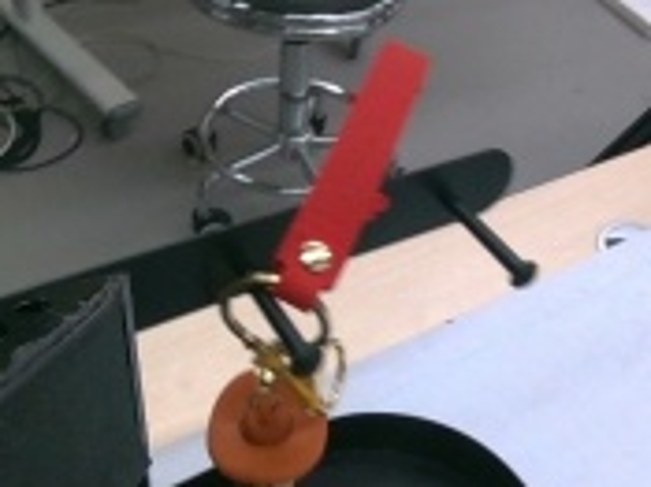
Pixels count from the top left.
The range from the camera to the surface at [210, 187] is 1.38 metres.
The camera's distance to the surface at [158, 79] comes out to 1.72 metres.
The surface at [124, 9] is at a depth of 1.93 metres.
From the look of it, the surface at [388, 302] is 0.47 metres from the camera.
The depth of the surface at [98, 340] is 0.09 metres.
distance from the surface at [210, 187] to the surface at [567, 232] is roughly 0.92 metres
